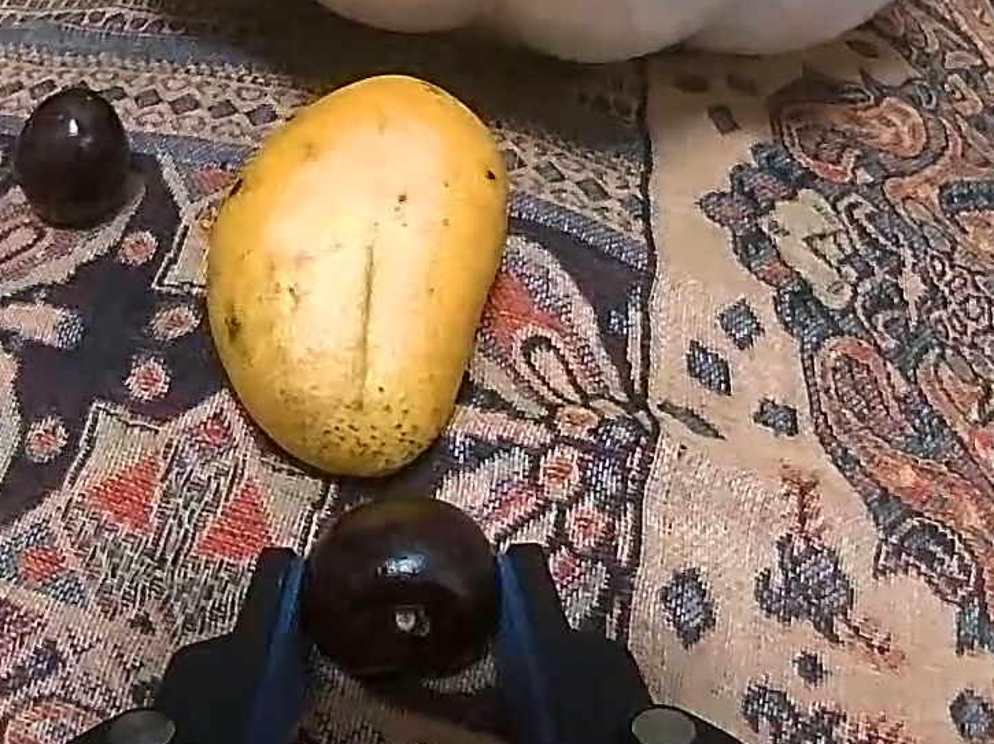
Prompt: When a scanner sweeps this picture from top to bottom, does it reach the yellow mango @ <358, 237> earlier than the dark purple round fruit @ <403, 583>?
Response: yes

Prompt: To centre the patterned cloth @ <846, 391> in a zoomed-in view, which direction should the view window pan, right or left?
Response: right

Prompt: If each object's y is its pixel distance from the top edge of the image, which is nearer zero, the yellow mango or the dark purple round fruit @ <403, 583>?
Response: the yellow mango

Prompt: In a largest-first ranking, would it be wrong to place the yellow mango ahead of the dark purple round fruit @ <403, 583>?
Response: no

